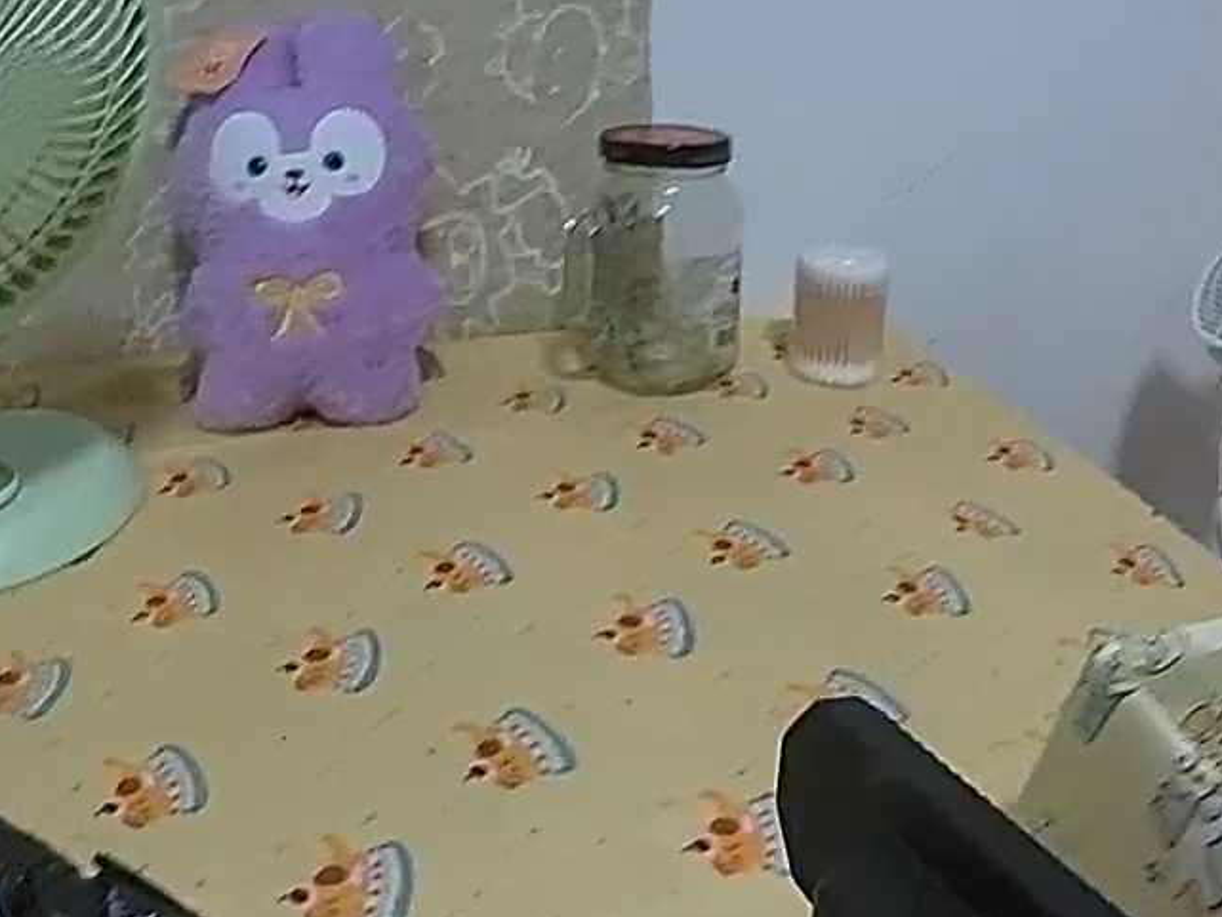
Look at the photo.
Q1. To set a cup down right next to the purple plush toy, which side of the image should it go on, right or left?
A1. Left.

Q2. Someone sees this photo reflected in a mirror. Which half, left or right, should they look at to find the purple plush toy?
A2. Right.

